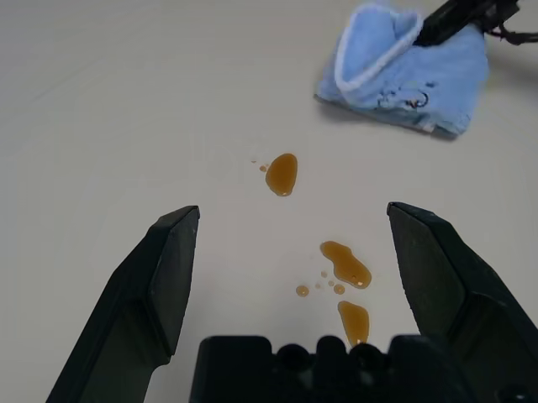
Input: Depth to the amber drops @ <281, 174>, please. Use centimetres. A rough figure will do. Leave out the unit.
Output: 33
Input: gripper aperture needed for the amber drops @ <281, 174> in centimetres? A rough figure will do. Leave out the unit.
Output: 3
